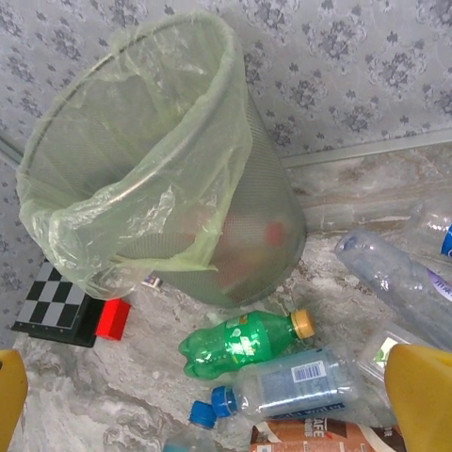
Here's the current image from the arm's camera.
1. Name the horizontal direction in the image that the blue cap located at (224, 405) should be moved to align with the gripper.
Left
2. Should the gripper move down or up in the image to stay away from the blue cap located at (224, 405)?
Up
